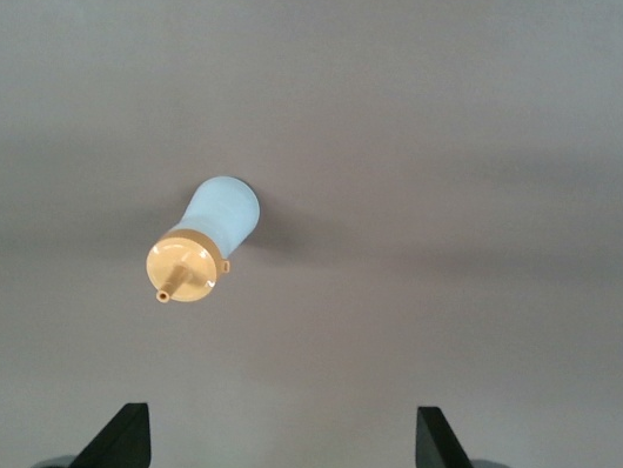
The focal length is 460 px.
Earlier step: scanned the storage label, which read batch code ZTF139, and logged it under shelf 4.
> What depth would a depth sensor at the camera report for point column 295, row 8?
41.3 cm
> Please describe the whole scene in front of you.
A pale blue bottle with a yellow-orange cap and a short spout sits left of centre on a smooth grey surface, which has soft shadows across it. The tips of two black gripper fingers show at the bottom of the view, and they are apart with nothing between them.
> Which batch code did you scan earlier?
Batch code ZTF139.
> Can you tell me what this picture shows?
It shows a light blue bottle with a yellow-orange spouted cap on a plain grey surface, with two dark gripper fingers at the bottom edge.
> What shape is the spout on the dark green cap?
The cap is yellow-orange rather than dark green, and its spout is a short narrow tube.
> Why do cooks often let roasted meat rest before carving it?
Resting helps the meat hold on to more of its juices when it is cut.
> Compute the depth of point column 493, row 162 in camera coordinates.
45.2 cm
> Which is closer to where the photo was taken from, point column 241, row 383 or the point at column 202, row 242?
the point at column 202, row 242
